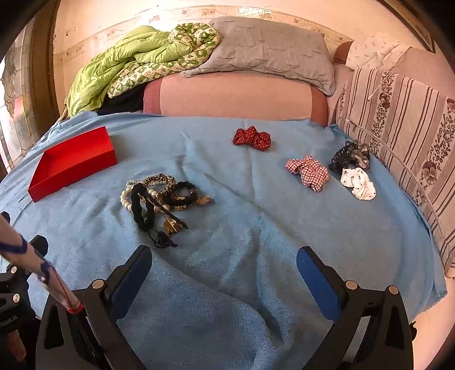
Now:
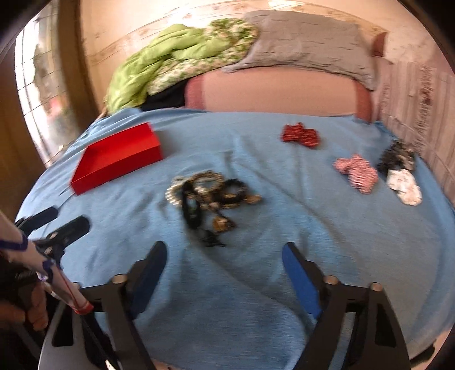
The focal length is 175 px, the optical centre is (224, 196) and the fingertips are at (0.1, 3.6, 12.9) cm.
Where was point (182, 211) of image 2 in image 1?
[134, 214]
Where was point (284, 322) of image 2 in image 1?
[244, 317]
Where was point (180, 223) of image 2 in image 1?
[133, 226]
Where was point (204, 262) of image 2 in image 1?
[157, 263]
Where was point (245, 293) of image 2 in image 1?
[201, 291]
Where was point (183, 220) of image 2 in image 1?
[136, 223]
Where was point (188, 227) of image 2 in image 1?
[141, 229]
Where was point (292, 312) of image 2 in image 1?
[251, 307]
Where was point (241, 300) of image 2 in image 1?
[198, 298]
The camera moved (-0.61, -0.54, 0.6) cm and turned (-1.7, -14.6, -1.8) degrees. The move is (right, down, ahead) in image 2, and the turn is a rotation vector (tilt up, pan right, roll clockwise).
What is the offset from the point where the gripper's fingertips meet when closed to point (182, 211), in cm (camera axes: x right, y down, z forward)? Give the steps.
Match in image 1: (134, 214)
Lens distortion: too large to triangulate
Depth ~ 21.4 cm
Right of the camera ~ -5.3 cm
Down from the camera ~ 1.9 cm
Offset = (right, down, depth) - fingertips = (-5.3, 1.9, 21.4) - (0.1, 3.6, 12.9) = (-5.4, -1.7, 8.5) cm
Is that point where the fingertips would close? no
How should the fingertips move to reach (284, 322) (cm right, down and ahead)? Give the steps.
Match in image 1: (244, 317)
Lens distortion: too large to triangulate
Depth ~ 11.6 cm
Right of the camera ~ 5.2 cm
Down from the camera ~ 10.9 cm
Offset = (right, down, depth) - fingertips = (5.2, 10.9, 11.6) - (0.1, 3.6, 12.9) = (5.1, 7.3, -1.3) cm
Is that point where the fingertips would close? no
